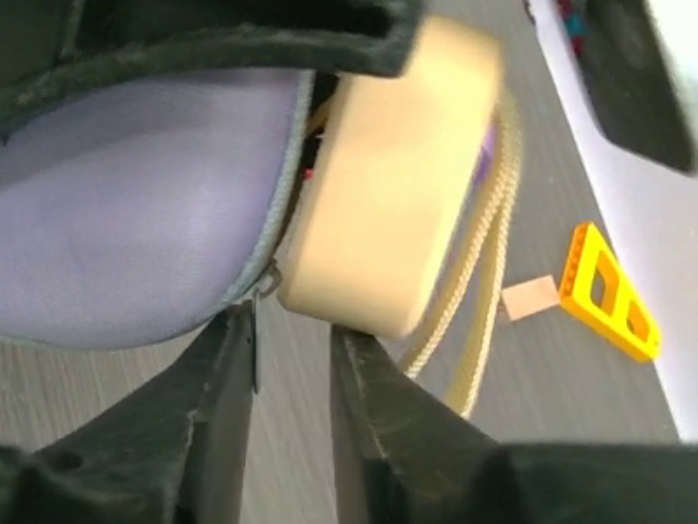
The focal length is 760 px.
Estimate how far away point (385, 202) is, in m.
0.115
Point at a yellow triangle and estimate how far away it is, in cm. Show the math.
Position in the image: (620, 319)
Edge pixels: (569, 249), (636, 359)
Size in pixels = √((636 - 569)² + (359 - 249)²) = 129 px
True size ≈ 11.9 cm
Distance = focal length · true size / size in pixels = 760 · 11.9 / 129 = 70.1 cm
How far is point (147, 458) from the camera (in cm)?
7.8
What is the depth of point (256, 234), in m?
0.119
